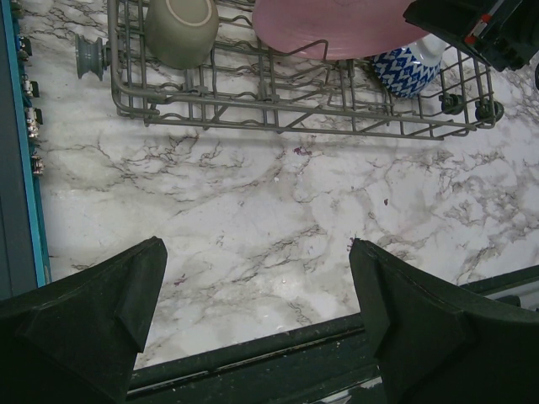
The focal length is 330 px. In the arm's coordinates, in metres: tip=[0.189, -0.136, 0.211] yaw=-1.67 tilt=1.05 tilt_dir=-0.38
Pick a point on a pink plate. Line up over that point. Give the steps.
Pink plate: at (360, 29)
Spot straight below the gripper: (176, 244)
Error right in the image ≈ 0.179 m
Error up in the image ≈ 0.239 m
Image right, in the arm's axes = (cos(yaw), sin(yaw)) = (cos(-1.67), sin(-1.67)) = (-0.099, -0.995)
Image up, in the arm's axes = (-sin(yaw), cos(yaw)) = (0.995, -0.099)
Move = error right × image right + error up × image up = 0.179 × (-0.099, -0.995) + 0.239 × (0.995, -0.099) = (0.220, -0.202) m
Goal = tip + move = (0.189, -0.136) + (0.220, -0.202) = (0.409, -0.338) m
Length of the move = √(0.220² + (-0.202)²) = 0.299 m
Already lined up (within 0.02 m)? 0.299 ≥ 0.02, so no
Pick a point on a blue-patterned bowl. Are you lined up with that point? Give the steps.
Blue-patterned bowl: at (407, 69)
Spot straight below the gripper: (176, 244)
Error right in the image ≈ 0.276 m
Error up in the image ≈ 0.225 m
Image right, in the arm's axes = (cos(yaw), sin(yaw)) = (cos(-1.67), sin(-1.67)) = (-0.099, -0.995)
Image up, in the arm's axes = (-sin(yaw), cos(yaw)) = (0.995, -0.099)
Move = error right × image right + error up × image up = 0.276 × (-0.099, -0.995) + 0.225 × (0.995, -0.099) = (0.197, -0.297) m
Goal = tip + move = (0.189, -0.136) + (0.197, -0.297) = (0.386, -0.433) m
Length of the move = √(0.197² + (-0.297)²) = 0.356 m
Lined up (within 0.02 m)? 0.356 ≥ 0.02, so no
